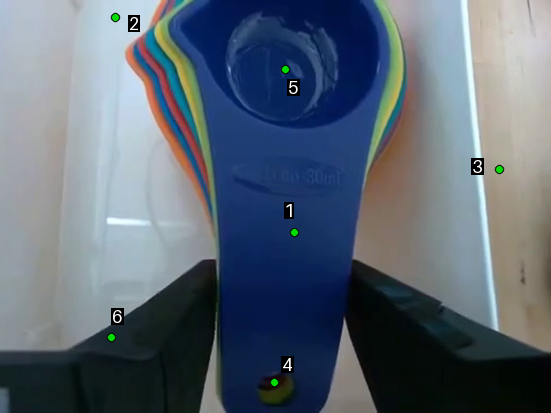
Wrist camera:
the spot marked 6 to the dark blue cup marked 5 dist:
0.09 meters
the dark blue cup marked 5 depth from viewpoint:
0.11 meters
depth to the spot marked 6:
0.06 meters
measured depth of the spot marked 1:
0.10 meters
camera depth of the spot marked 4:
0.10 meters
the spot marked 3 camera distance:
0.20 meters
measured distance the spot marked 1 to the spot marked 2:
0.15 meters
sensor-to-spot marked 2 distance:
0.18 meters
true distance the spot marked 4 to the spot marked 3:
0.17 meters
